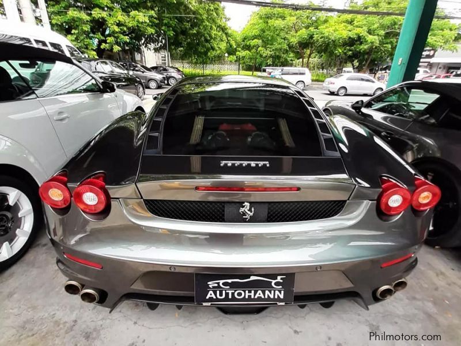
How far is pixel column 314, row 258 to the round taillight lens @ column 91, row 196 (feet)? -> About 3.4 feet, straight-line.
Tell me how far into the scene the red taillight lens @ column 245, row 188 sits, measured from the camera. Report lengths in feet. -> Approximately 4.6 feet.
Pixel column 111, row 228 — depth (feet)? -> It's 4.6 feet away.
